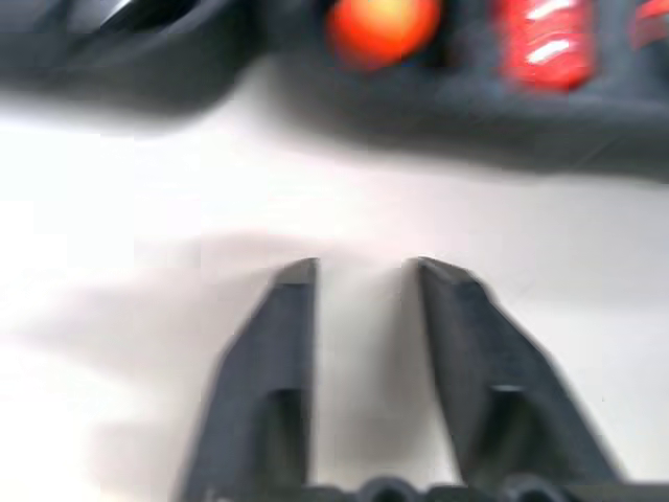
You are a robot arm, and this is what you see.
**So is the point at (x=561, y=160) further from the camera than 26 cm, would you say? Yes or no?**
no

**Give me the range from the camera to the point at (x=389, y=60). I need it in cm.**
10.8

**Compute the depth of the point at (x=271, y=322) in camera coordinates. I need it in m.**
0.069

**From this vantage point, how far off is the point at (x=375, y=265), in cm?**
10.4

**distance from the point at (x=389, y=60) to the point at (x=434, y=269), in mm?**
58

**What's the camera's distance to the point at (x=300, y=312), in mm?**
71

